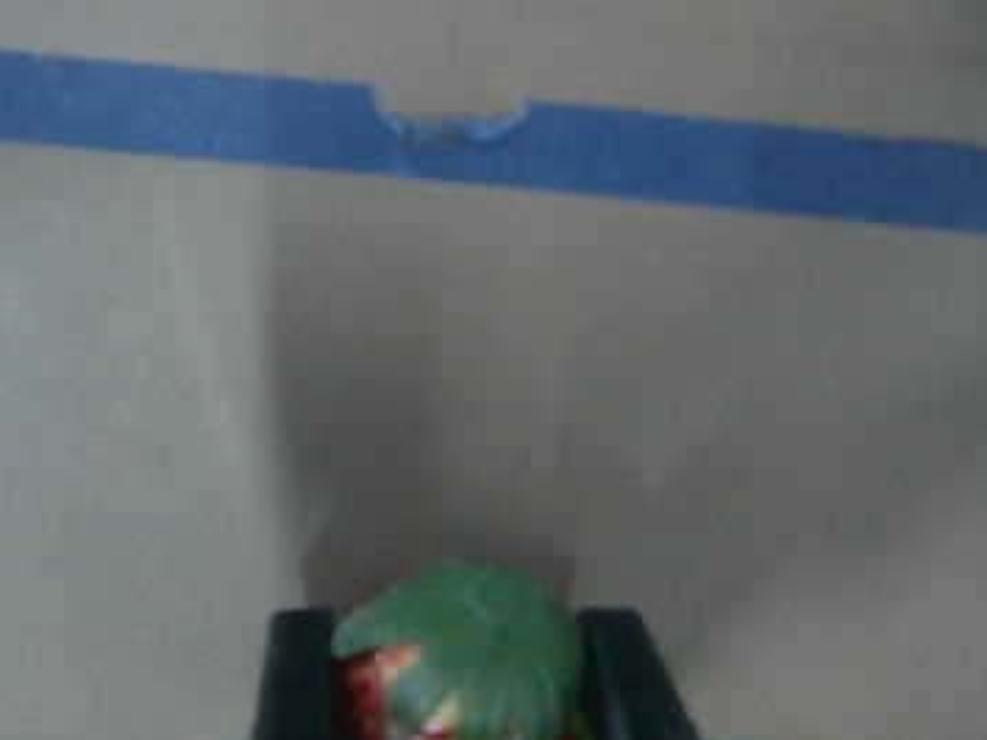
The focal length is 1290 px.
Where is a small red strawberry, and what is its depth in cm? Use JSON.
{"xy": [460, 660], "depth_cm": 13.5}
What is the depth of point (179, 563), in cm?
15.6
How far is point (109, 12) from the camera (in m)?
0.137
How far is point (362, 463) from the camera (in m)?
0.152
